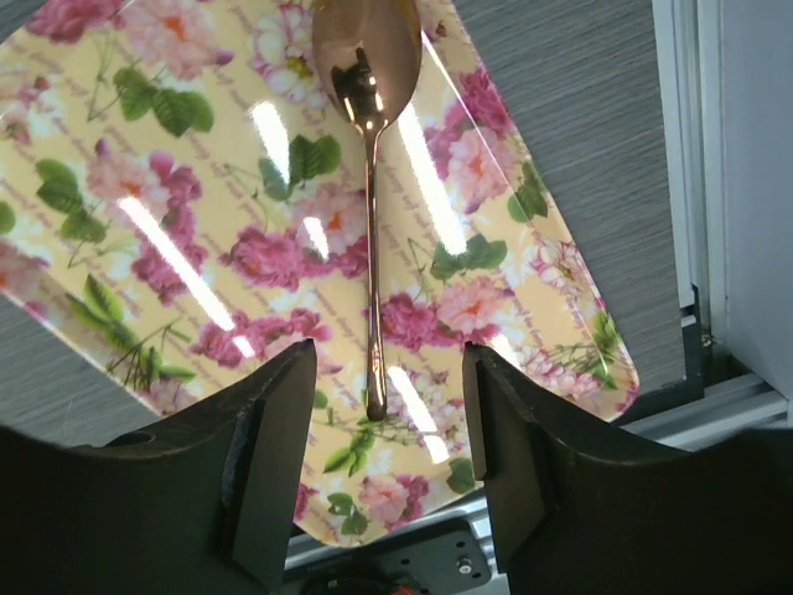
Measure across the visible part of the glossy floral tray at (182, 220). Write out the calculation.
True size ~ 21.7 cm
Edges: (69, 343), (509, 118)
Size in pixels = sqrt((509 - 69)**2 + (343 - 118)**2) = 494 px
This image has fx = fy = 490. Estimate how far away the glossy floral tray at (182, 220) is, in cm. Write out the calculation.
Distance = focal length * true size / size in pixels = 490 * 21.7 / 494 = 21.5 cm
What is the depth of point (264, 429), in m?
0.092
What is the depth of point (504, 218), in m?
0.223
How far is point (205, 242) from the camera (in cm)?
21.4
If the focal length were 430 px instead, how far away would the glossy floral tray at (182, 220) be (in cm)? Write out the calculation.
Distance = focal length * true size / size in pixels = 430 * 21.7 / 494 = 18.9 cm
